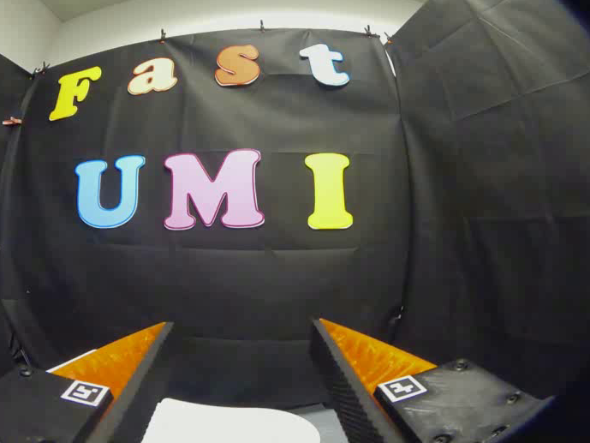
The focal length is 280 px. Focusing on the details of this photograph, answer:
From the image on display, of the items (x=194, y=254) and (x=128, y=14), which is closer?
(x=194, y=254)

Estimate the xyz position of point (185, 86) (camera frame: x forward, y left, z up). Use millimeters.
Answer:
(960, 427, 634)

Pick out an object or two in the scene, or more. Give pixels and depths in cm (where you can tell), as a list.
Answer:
- black cloth wall (211, 282): 87.9 cm
- grey floor (327, 423)
- white toilet lid (224, 440)

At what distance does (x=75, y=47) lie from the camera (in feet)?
3.14

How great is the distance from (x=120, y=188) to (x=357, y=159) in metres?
0.88

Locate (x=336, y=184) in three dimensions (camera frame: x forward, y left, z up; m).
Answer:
(0.960, -0.145, 0.144)

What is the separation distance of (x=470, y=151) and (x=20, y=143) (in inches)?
75.10

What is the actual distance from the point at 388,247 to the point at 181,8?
177.6 centimetres

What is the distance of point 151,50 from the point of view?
0.97 metres

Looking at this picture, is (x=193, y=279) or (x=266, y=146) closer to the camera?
(x=193, y=279)

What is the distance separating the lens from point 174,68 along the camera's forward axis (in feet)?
3.18

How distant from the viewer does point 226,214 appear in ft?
2.98

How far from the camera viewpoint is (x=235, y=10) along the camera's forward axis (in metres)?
1.09

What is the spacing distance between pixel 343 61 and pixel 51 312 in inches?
70.46

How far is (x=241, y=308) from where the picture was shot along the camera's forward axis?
34.80 inches

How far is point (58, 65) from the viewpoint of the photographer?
0.90 m

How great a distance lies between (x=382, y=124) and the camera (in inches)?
39.74

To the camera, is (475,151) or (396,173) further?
(396,173)
